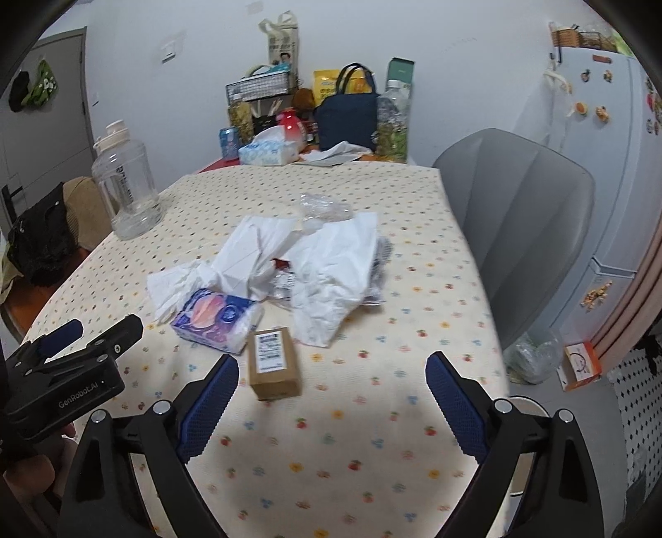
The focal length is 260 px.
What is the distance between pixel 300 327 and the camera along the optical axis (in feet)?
0.667

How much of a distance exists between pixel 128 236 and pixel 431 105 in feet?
3.584

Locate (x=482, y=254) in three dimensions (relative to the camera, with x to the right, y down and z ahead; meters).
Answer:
(0.404, -0.078, 0.589)

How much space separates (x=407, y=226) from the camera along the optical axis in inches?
13.56

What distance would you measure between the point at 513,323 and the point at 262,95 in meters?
1.055

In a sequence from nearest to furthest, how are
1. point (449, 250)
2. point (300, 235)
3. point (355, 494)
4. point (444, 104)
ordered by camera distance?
point (355, 494) < point (300, 235) < point (449, 250) < point (444, 104)

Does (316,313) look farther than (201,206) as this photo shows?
No

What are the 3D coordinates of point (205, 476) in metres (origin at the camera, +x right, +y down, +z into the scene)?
(-0.085, 0.131, 0.119)

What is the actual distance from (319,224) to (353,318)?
0.130 meters

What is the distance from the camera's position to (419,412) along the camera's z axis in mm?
157

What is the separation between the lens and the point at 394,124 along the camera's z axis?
528 mm

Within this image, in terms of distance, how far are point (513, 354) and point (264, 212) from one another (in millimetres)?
1021

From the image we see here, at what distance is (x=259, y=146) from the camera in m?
0.571

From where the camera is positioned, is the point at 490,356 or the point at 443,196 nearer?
the point at 490,356

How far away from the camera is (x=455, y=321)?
0.216 m

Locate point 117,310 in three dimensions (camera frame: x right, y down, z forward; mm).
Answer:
(-265, 33, 233)

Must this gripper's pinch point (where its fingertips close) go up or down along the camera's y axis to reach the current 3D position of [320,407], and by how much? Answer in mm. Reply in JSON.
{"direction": "down", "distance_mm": 51}

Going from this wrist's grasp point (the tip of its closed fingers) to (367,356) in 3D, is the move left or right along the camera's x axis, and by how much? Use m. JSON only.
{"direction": "right", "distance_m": 0.028}

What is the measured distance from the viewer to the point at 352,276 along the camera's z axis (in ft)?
0.600

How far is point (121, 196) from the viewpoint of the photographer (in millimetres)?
321

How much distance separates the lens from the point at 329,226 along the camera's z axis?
0.220 meters

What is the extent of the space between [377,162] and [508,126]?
79.8 cm

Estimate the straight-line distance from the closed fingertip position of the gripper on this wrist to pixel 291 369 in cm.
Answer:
4.4

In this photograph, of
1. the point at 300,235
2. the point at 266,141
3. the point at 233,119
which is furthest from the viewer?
the point at 233,119

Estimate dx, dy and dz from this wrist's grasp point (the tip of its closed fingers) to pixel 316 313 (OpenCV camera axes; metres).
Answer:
(-0.012, -0.014, 0.060)

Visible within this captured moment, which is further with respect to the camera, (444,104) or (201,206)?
(444,104)

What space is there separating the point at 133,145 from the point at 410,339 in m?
0.513
